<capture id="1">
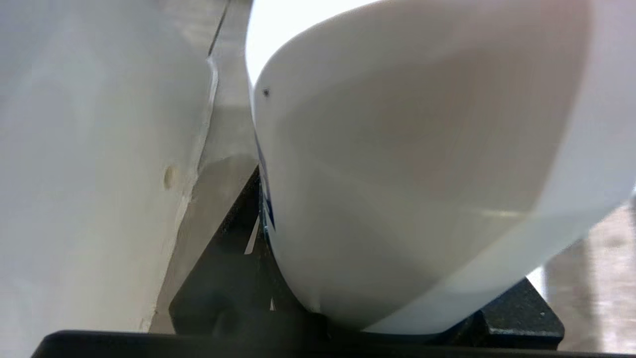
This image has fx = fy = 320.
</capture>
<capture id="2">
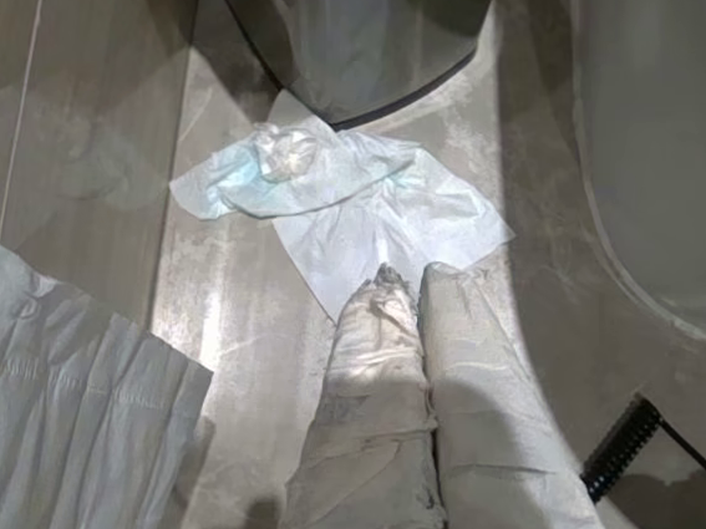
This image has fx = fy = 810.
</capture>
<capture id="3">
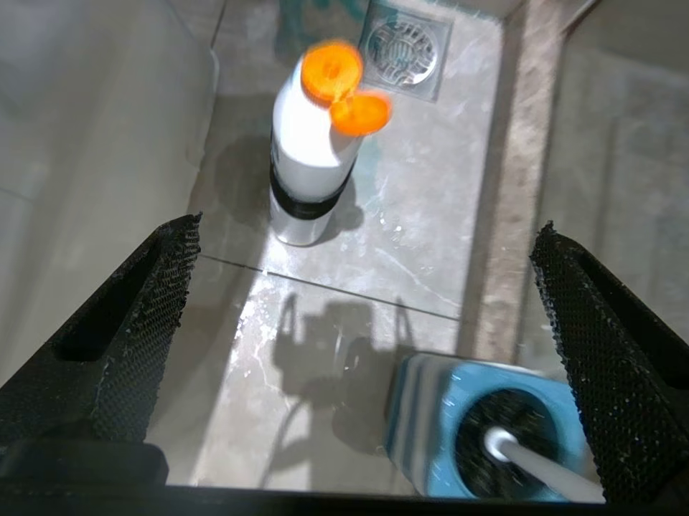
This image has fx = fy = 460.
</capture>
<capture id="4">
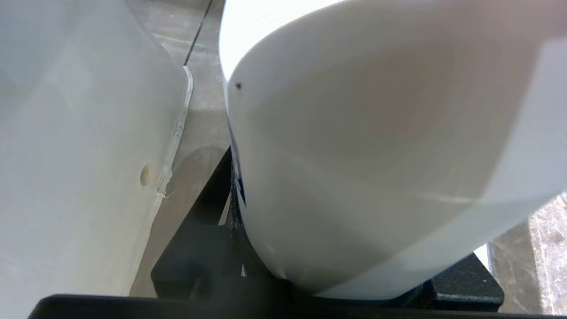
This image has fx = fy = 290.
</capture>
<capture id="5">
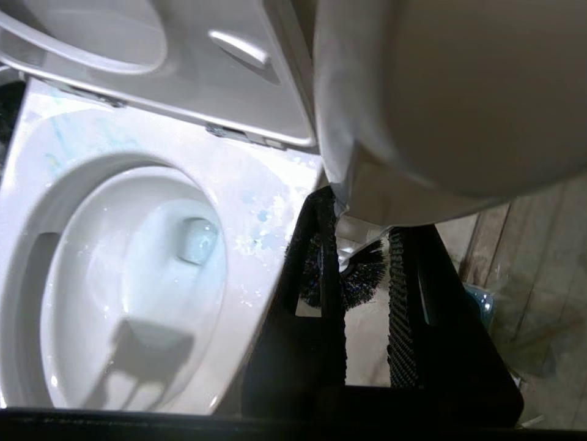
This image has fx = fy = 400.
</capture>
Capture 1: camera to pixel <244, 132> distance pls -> about 28.7cm
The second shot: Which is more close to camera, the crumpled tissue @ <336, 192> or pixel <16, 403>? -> pixel <16, 403>
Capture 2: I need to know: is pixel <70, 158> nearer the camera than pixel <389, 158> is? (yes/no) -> yes
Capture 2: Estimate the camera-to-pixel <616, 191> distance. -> about 65.3cm
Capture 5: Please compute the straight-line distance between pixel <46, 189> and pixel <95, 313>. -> about 20.7cm
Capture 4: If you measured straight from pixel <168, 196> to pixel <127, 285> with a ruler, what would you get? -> about 7.7cm
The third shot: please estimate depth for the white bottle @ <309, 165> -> about 29.5cm
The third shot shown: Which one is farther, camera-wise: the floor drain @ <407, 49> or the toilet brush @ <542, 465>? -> the floor drain
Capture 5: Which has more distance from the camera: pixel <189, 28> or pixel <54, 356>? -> pixel <54, 356>
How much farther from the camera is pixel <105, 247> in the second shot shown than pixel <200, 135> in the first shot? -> 26.3cm
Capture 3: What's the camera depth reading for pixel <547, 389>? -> about 32.7cm
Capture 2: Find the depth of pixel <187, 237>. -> about 66.5cm
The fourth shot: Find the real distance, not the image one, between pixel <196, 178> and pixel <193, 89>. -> about 9.1cm
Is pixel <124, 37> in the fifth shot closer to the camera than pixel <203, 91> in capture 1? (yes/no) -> no
